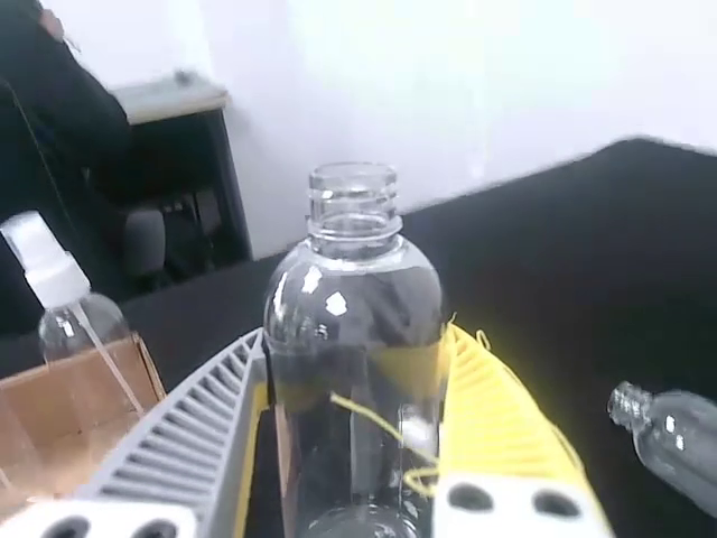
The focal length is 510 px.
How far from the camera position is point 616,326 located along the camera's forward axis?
370 millimetres

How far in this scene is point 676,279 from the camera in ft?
1.371

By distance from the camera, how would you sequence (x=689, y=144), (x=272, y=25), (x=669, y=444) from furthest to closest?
(x=272, y=25)
(x=689, y=144)
(x=669, y=444)

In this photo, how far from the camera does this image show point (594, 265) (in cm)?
45.3

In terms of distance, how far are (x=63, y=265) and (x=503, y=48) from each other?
0.856 m

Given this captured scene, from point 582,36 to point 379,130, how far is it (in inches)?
22.97

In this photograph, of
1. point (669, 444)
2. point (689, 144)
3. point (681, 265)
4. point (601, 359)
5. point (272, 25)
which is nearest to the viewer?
point (669, 444)

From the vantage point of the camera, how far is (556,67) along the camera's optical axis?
816 millimetres

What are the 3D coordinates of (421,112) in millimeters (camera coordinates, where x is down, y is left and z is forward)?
(-326, -169, 1122)

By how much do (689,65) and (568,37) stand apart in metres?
0.183

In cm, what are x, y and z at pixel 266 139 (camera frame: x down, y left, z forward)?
(-41.4, 26.8, 173.5)

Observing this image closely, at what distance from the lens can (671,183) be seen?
23.69 inches

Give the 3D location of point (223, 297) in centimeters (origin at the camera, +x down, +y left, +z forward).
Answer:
(3.3, 11.2, 47.1)

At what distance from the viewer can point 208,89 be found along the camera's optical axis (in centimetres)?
168.9

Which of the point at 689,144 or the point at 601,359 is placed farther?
the point at 689,144

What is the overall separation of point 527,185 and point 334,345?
0.607 meters

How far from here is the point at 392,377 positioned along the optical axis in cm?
10.5

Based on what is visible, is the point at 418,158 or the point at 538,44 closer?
the point at 538,44

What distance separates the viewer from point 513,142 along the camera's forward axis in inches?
36.89

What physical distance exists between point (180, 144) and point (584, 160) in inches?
50.85

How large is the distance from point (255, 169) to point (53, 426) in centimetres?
158.9

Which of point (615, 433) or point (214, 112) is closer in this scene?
point (615, 433)

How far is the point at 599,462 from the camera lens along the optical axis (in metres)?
0.269
